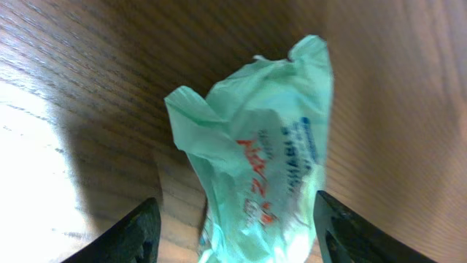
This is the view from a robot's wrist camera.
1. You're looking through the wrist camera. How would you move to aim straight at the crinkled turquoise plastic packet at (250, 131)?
right: 0.7 cm; up: 3.6 cm
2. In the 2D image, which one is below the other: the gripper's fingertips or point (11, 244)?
point (11, 244)
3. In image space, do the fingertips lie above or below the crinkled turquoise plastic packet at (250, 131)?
below
